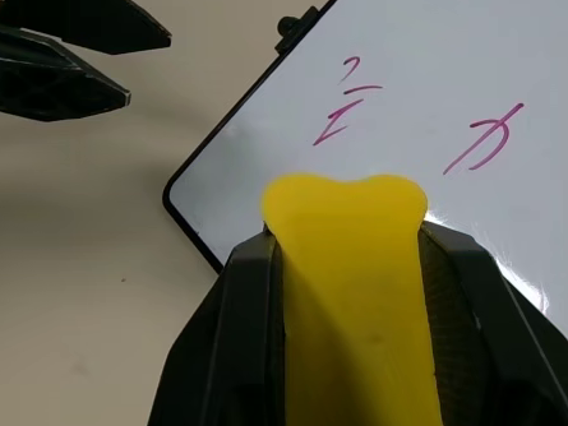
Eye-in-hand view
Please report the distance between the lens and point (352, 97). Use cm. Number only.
24.0
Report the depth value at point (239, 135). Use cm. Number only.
26.7
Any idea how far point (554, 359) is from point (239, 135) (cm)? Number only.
22.0
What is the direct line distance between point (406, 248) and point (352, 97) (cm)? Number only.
15.9
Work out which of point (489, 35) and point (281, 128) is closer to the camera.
point (489, 35)
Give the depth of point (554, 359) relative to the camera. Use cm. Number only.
6.3
